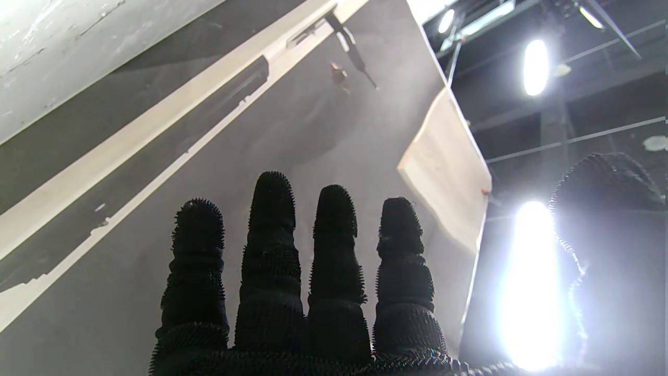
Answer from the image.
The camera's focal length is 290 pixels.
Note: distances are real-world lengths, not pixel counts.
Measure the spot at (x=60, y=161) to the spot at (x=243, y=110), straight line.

300 mm.

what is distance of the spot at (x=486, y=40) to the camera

3605 mm.

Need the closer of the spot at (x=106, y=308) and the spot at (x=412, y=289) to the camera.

The spot at (x=412, y=289).

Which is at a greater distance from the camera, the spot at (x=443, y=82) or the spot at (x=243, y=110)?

The spot at (x=443, y=82).

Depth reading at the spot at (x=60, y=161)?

388 mm.

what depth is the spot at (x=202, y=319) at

90 mm.

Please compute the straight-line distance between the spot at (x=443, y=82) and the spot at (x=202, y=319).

1240 mm.

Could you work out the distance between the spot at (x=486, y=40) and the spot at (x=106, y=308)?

4465 mm.

